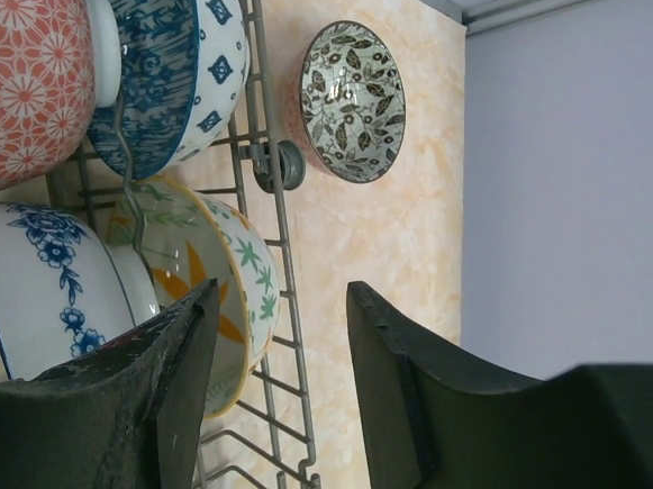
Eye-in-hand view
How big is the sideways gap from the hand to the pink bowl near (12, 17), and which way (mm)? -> 81 mm left, roughly.
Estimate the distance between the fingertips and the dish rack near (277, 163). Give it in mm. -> Around 95 mm to the dish rack.
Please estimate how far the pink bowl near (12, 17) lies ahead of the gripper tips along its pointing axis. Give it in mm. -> About 53 mm.
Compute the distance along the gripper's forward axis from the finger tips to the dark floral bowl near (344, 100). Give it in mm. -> Around 237 mm forward.
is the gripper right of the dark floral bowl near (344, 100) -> Nope
